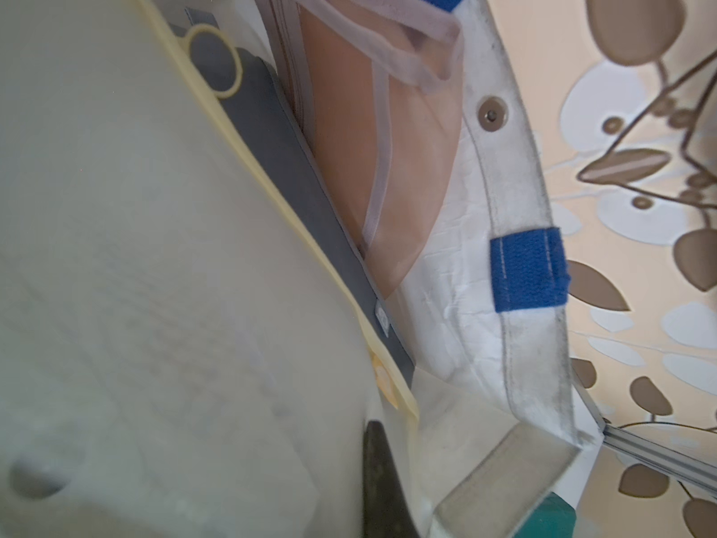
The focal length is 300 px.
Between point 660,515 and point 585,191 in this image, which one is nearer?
point 585,191

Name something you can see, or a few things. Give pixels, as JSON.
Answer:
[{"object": "grey pouch", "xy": [260, 139]}, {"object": "pencil pouch", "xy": [120, 233]}]

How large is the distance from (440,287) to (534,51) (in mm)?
246

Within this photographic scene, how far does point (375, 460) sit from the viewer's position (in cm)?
7.6

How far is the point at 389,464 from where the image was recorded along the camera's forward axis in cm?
7.5

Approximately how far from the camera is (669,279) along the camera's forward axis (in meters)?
0.339

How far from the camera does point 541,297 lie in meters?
0.152

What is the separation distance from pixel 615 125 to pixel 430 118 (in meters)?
0.258

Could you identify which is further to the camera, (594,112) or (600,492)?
(600,492)

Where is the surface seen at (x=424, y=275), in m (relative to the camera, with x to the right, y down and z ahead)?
(0.045, 0.004, 0.204)

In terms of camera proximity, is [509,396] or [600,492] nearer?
[509,396]

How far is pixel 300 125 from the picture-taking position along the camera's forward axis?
0.641 ft

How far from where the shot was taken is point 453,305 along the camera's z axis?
0.615 ft

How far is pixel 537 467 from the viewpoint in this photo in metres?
0.135

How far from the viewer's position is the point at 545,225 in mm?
149

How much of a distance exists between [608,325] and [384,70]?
1.677 ft

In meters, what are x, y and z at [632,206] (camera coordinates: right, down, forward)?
(0.289, -0.062, 0.313)

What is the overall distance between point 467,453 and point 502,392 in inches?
1.38
